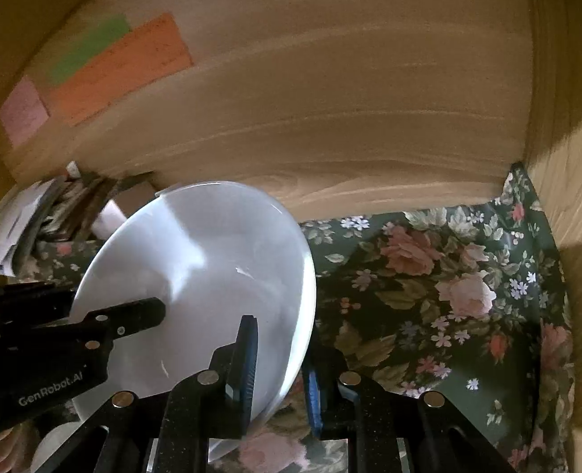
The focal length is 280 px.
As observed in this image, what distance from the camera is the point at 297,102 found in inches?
9.03

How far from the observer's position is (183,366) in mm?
140

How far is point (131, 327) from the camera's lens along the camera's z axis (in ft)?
0.432

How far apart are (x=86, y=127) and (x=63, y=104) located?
0.169 ft

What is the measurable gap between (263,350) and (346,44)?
0.749 feet

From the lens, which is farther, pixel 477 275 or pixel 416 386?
pixel 477 275

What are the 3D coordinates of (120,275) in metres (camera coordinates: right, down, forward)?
(-0.110, 0.024, 0.154)

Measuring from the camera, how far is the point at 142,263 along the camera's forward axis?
0.162m

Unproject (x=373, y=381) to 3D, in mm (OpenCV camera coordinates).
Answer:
(26, 43, 72)

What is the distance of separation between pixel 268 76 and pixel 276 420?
27.8 cm

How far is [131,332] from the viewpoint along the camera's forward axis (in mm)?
131

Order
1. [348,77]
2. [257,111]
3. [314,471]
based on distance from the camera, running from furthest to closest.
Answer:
[257,111], [348,77], [314,471]

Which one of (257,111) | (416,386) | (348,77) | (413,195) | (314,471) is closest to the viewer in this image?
(314,471)

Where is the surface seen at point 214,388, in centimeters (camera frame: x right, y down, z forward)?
(-2.2, 4.3, 6.8)

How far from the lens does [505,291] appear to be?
0.194 metres

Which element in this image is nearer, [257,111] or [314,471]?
[314,471]

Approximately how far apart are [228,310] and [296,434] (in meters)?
0.104

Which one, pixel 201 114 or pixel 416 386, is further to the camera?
pixel 201 114

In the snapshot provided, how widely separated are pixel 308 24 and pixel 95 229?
30.5cm

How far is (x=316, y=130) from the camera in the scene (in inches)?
9.72

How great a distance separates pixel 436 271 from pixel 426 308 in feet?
0.148

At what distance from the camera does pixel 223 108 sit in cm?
24.2

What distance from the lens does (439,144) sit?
0.229 m
